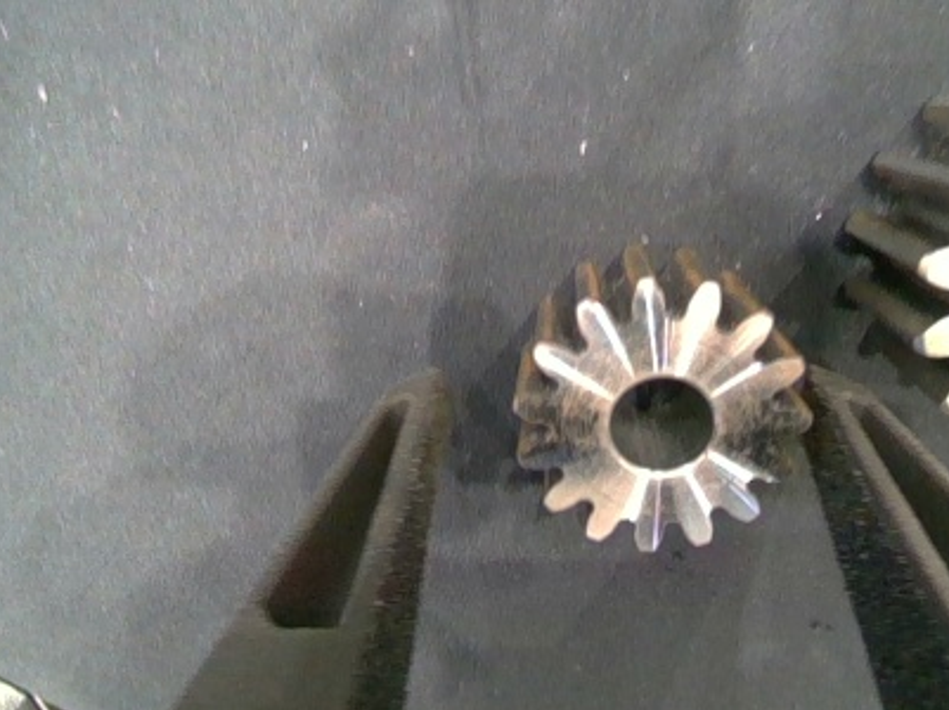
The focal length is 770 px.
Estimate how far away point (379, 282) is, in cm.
12.6
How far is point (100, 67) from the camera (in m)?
0.115
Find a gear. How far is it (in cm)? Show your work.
Location: (663, 417)
Edges: (531, 345), (788, 461)
Apparent span = sqrt((788 - 531)^2 + (461 - 345)^2) = 282 px
True span: about 3.9 cm
Distance = focal length * true span / apparent span = 770 * 3.9 / 282 = 10.6 cm
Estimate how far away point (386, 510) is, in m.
0.092
